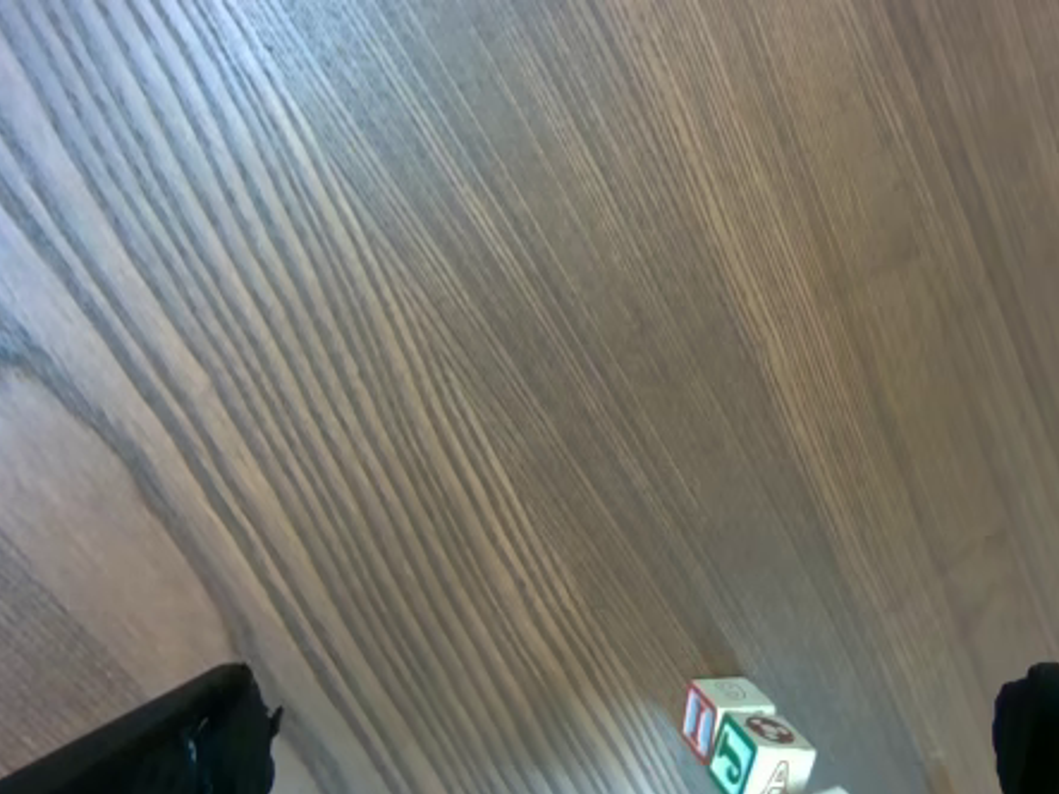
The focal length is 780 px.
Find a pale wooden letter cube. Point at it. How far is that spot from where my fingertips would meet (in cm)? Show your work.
Where the fingertips would meet: pixel (636, 707), depth ≈ 9.5 cm
Pale wooden letter cube: pixel (763, 754), depth ≈ 31.1 cm
Ahead = object depth - fingertip depth = 31.1 - 9.5 = 21.6 cm
Right of the fingertips ≈ 4.9 cm
Down from the fingertips ≈ 9.6 cm
Distance = √(ahead² + right² + down²) = √(21.6² + 4.9² + 9.6²) = 24.1 cm
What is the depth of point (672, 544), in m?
0.347
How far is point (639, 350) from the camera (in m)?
0.324
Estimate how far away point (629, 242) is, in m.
0.314
